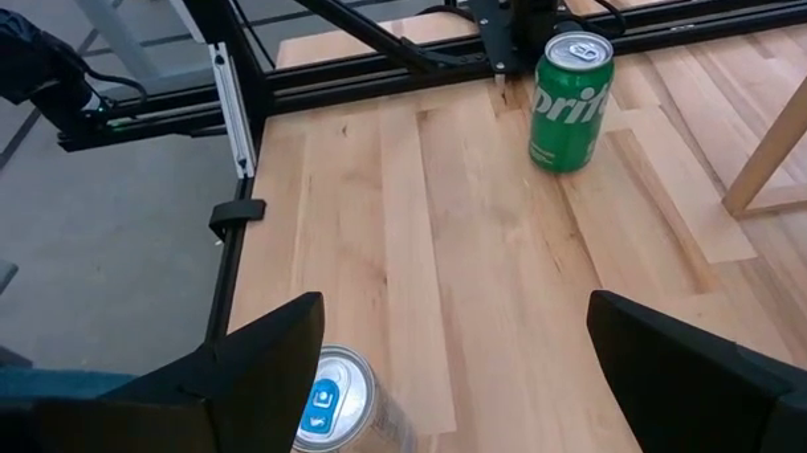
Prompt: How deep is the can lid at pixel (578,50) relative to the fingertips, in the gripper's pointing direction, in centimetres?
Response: approx. 29.3 cm

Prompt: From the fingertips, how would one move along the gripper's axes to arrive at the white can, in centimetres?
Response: left by 4.1 cm / down by 10.1 cm / forward by 5.8 cm

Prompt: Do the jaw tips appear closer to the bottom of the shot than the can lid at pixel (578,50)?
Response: yes

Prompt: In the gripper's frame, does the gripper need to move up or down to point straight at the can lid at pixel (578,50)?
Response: up

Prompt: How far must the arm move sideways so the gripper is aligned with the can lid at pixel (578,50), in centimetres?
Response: right by 12.1 cm

